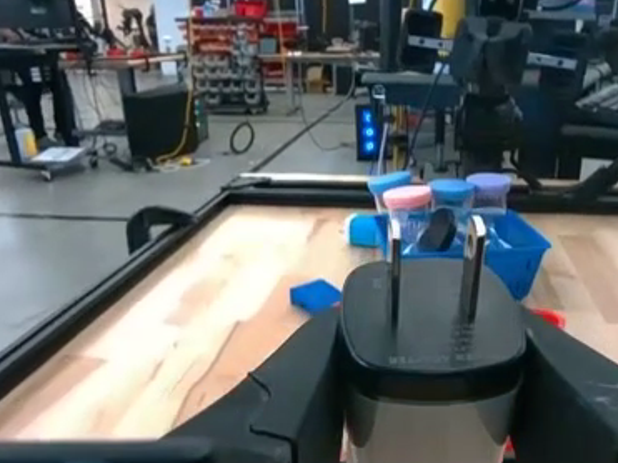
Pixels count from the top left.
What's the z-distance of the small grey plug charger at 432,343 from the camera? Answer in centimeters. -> Approximately 8.2 centimeters
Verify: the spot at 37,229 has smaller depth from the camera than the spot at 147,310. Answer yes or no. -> No
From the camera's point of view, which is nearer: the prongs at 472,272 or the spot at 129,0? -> The prongs at 472,272
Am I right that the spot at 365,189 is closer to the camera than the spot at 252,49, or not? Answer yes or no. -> Yes
